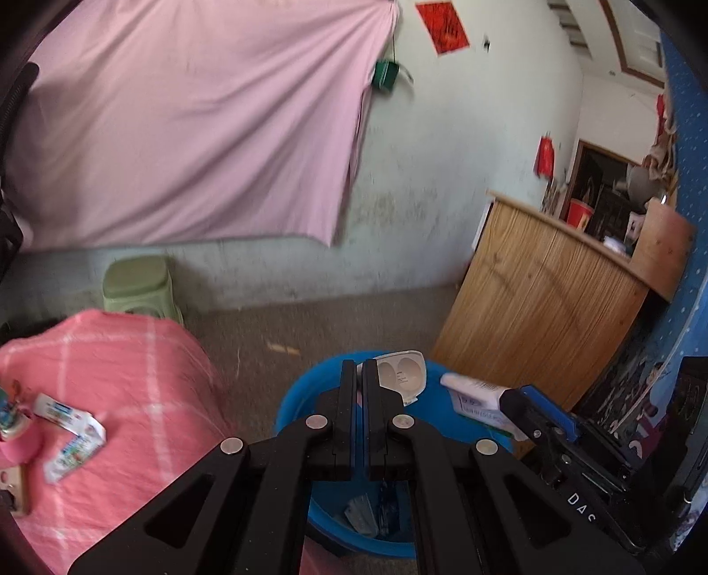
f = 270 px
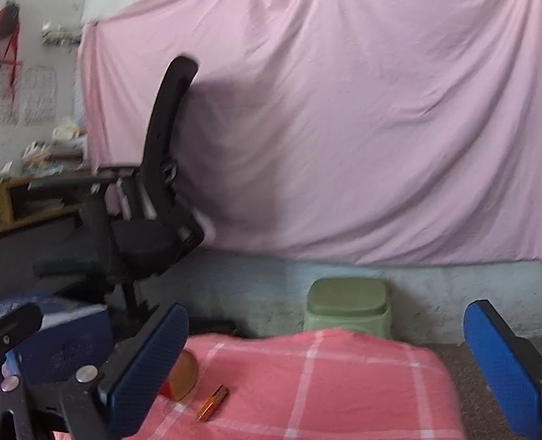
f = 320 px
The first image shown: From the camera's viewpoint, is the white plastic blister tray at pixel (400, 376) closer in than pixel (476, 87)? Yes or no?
yes
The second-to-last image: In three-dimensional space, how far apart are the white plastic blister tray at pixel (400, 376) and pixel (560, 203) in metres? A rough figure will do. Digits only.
3.85
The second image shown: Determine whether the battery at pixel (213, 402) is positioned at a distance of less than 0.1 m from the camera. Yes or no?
no
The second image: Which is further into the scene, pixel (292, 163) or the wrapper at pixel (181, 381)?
pixel (292, 163)
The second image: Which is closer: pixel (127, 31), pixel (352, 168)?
pixel (352, 168)
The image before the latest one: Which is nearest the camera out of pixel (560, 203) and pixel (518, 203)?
pixel (518, 203)
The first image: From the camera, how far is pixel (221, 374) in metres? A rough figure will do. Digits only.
0.82
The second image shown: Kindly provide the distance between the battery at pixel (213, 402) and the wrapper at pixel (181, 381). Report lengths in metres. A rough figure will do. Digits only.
0.03
